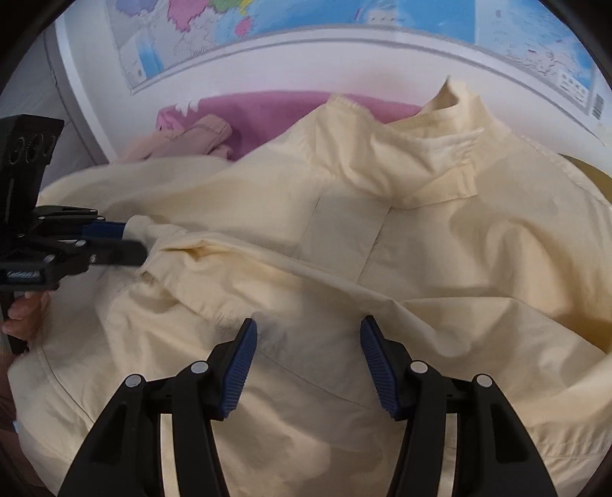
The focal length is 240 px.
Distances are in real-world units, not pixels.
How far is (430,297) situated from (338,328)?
0.159ft

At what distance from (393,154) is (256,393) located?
5.63 inches

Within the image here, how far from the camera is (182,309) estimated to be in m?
0.117

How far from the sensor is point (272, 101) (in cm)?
24.6

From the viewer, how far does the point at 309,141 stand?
16.0cm

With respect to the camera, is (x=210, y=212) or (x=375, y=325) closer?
(x=375, y=325)

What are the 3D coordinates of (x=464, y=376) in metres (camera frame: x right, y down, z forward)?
(0.074, 0.053, 0.083)

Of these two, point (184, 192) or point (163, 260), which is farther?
point (184, 192)

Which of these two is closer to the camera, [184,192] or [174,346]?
[174,346]

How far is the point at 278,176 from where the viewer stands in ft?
0.521

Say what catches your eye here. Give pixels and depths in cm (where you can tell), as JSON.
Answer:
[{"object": "large pale-yellow shirt", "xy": [344, 237], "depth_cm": 13.5}, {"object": "peach garment", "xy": [183, 139], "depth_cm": 23.2}, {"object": "map", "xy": [344, 23]}, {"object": "pink cloth", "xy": [267, 111], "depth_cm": 25.6}]

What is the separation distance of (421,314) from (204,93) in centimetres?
44.0

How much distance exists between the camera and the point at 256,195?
0.508 ft

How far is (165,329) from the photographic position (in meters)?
0.112

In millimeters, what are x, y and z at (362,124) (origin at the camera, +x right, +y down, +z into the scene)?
(36, -88, 129)

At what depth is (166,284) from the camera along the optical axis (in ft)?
0.386

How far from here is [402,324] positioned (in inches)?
3.90

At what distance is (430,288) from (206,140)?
11.01 inches
